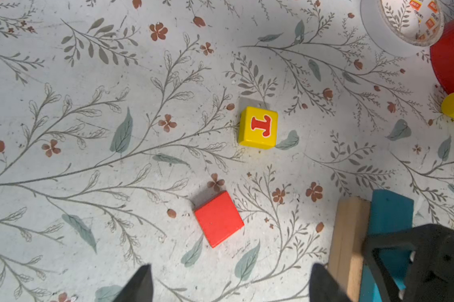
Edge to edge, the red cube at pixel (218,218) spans 3.1 cm.
